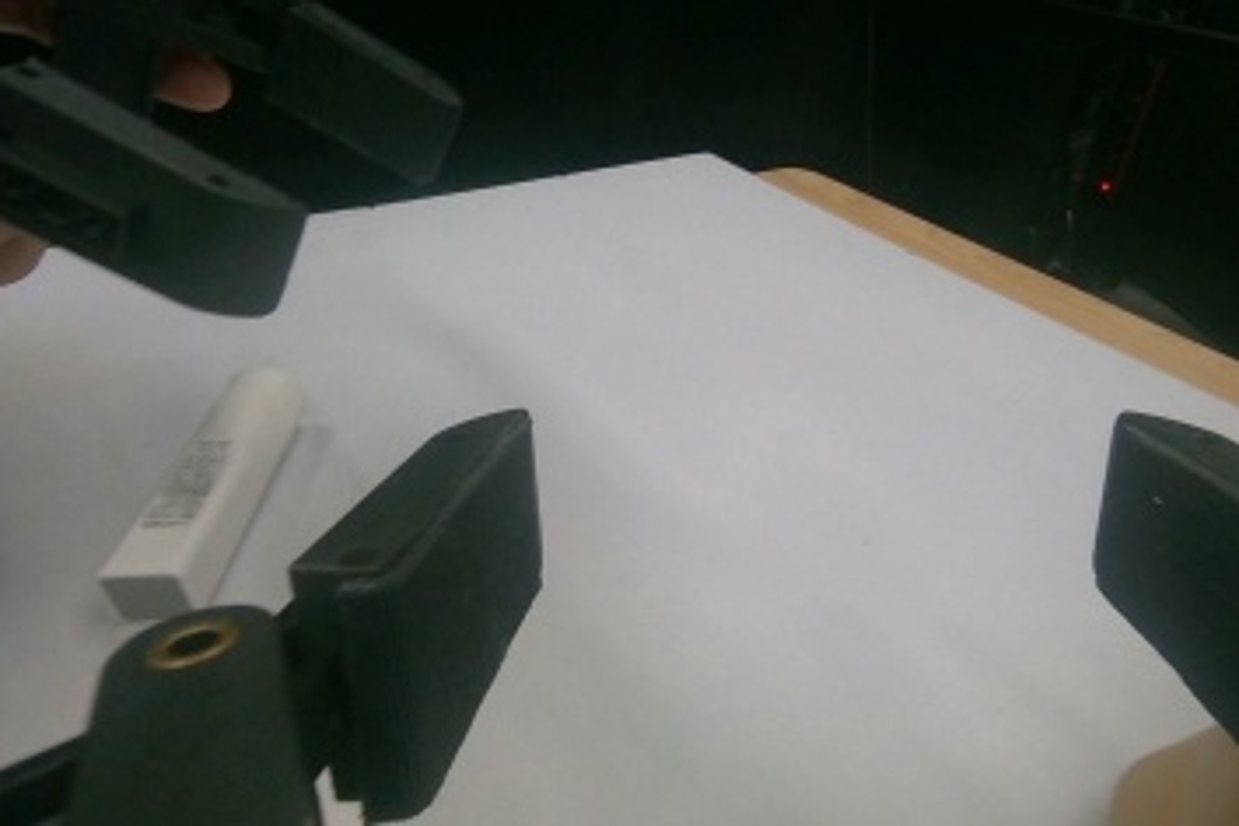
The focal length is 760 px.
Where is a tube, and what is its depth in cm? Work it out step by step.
Pixel: (208, 495)
Edge pixels: (131, 622), (292, 380)
Span in pixels = sqrt((292 - 131)^2 + (622 - 380)^2) = 291 px
Actual span ≈ 8.8 cm
Depth = focal length * actual span / span in pixels = 760 * 8.8 / 291 = 23.0 cm
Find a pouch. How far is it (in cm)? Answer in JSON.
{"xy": [1198, 778], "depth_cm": 14.3}
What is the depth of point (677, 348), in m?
0.34
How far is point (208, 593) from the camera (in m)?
0.20
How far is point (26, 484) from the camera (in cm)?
23.4
